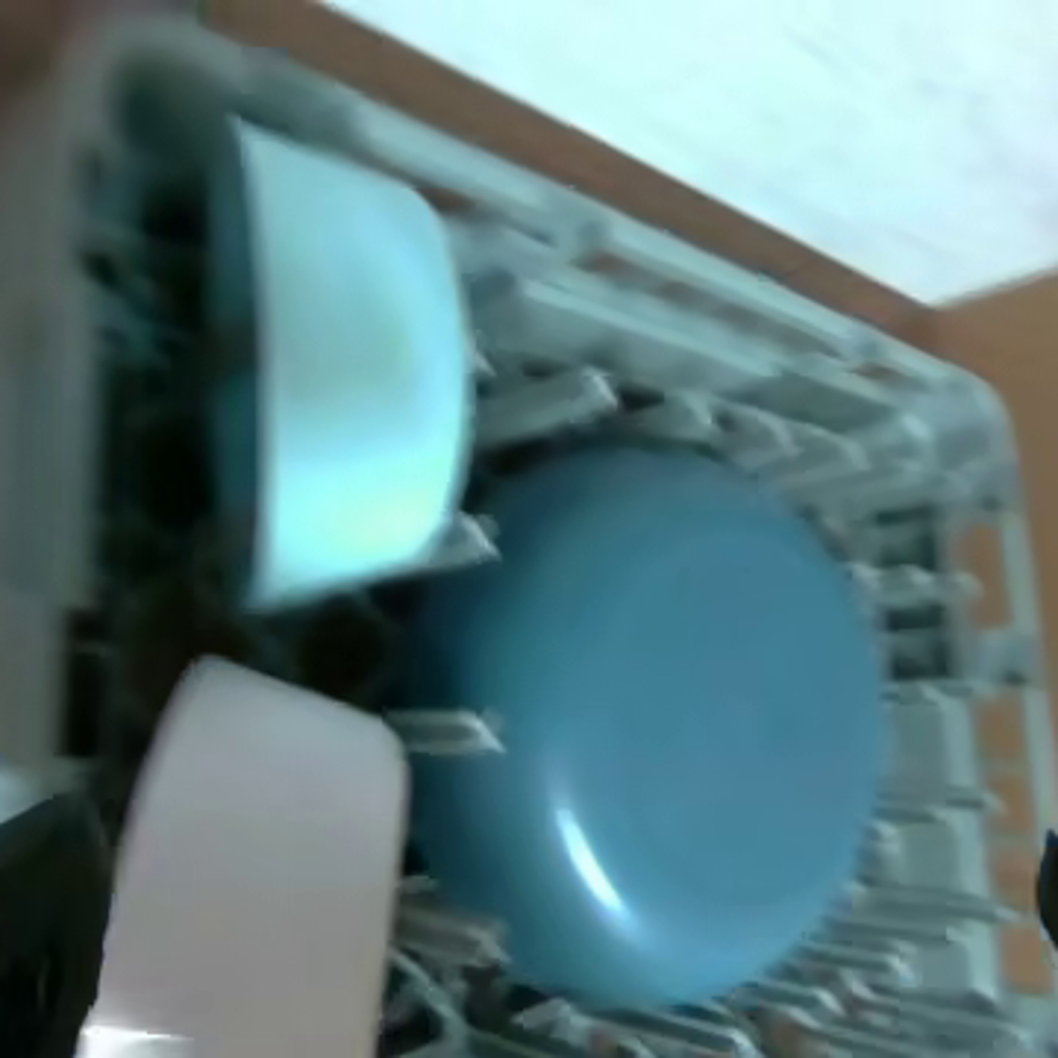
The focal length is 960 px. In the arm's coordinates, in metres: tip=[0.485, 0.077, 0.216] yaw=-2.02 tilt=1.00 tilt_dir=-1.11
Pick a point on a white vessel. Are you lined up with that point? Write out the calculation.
White vessel: pixel (251, 865)
Where the gripper would land if it went straight down: (146, 844)
Error right in the image ≈ 0.020 m
Error up in the image ≈ -0.004 m
Image right, in the arm's axes = (cos(yaw), sin(yaw)) = (cos(-2.02), sin(-2.02)) = (-0.434, -0.901)
Image up, in the arm's axes = (-sin(yaw), cos(yaw)) = (0.901, -0.434)
Move = error right * image right + error up * image up = 0.020 * (-0.434, -0.901) + (-0.004) * (0.901, -0.434) = (-0.012, -0.016) m
New position = tip + move = (0.485, 0.077) + (-0.012, -0.016) = (0.473, 0.061) m
Length of the move = sqrt((-0.012)^2 + (-0.016)^2) = 0.02000 m
Lined up (within 0.02 m)? 0.02000 >= 0.02, so no
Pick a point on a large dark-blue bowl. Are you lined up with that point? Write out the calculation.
Large dark-blue bowl: pixel (645, 739)
Where the gripper would land if it went straight down: (146, 844)
Error right in the image ≈ 0.150 m
Error up in the image ≈ 0.029 m
Image right, in the arm's axes = (cos(yaw), sin(yaw)) = (cos(-2.02), sin(-2.02)) = (-0.434, -0.901)
Image up, in the arm's axes = (-sin(yaw), cos(yaw)) = (0.901, -0.434)
Move = error right * image right + error up * image up = 0.150 * (-0.434, -0.901) + 0.029 * (0.901, -0.434) = (-0.039, -0.148) m
New position = tip + move = (0.485, 0.077) + (-0.039, -0.148) = (0.446, -0.071) m
Length of the move = sqrt((-0.039)^2 + (-0.148)^2) = 0.153 m
Lined up (within 0.02 m)? 0.153 >= 0.02, so no
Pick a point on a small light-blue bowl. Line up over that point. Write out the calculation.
Small light-blue bowl: pixel (339, 365)
Where the gripper would land if it went straight down: (146, 844)
Error right in the image ≈ 0.019 m
Error up in the image ≈ 0.094 m
Image right, in the arm's axes = (cos(yaw), sin(yaw)) = (cos(-2.02), sin(-2.02)) = (-0.434, -0.901)
Image up, in the arm's axes = (-sin(yaw), cos(yaw)) = (0.901, -0.434)
Move = error right * image right + error up * image up = 0.019 * (-0.434, -0.901) + 0.094 * (0.901, -0.434) = (0.076, -0.058) m
New position = tip + move = (0.485, 0.077) + (0.076, -0.058) = (0.561, 0.019) m
Length of the move = sqrt(0.076^2 + (-0.058)^2) = 0.096 m
Lined up already (within 0.02 m)? 0.096 >= 0.02, so no
